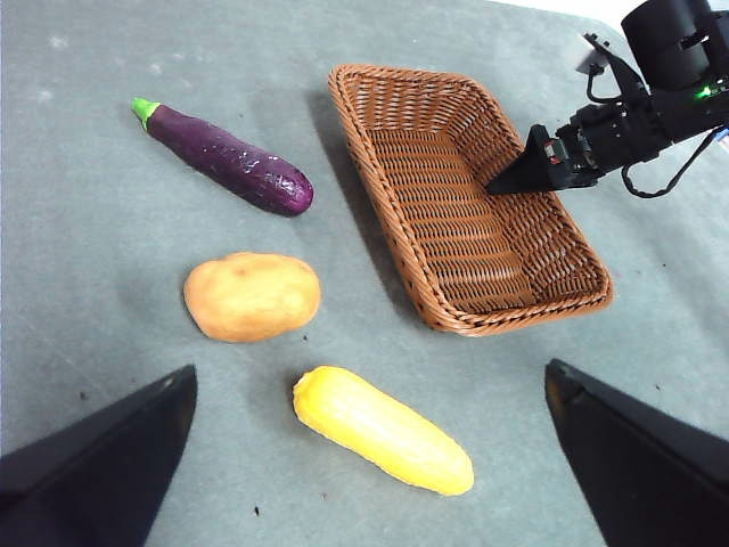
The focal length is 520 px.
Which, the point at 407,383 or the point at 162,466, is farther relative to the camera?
the point at 407,383

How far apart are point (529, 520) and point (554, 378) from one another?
29.7cm

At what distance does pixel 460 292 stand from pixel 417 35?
0.43m

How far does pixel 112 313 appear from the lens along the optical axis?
34.8cm

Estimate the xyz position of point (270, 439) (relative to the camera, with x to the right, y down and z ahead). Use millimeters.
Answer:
(-67, 107, 338)

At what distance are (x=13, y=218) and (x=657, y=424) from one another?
40.7cm

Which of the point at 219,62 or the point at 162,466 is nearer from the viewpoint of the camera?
the point at 162,466

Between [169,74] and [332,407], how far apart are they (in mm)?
368

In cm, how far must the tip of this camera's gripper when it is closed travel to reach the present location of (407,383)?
27.5

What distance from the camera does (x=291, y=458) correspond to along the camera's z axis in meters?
0.34

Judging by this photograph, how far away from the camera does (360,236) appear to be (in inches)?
18.55

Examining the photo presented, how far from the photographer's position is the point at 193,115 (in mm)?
479

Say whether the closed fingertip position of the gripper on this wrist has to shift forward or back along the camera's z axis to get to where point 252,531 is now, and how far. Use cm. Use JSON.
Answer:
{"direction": "forward", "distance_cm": 17.2}

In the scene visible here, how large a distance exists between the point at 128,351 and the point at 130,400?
0.26 m

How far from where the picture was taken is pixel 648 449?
0.09m

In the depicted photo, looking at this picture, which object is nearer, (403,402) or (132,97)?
(403,402)

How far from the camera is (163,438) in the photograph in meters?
0.11

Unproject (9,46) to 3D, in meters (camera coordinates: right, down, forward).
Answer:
(-0.314, -0.198, 0.445)

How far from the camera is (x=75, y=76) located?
45.3 cm

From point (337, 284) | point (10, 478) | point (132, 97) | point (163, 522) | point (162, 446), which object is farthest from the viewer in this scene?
point (132, 97)

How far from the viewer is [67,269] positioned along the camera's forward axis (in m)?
0.35

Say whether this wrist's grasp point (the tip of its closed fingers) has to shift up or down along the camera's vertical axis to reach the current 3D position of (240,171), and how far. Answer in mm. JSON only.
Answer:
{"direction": "up", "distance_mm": 110}

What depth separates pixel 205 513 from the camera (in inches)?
11.86

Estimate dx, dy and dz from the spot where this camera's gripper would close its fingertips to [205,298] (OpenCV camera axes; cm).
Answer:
(-10.7, -1.2, 19.7)

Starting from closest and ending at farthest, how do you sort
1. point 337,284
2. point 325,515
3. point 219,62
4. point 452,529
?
point 325,515 < point 452,529 < point 337,284 < point 219,62

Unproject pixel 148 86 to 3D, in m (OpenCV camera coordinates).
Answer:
(-0.207, -0.174, 0.479)

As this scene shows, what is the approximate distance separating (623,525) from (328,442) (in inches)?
10.64
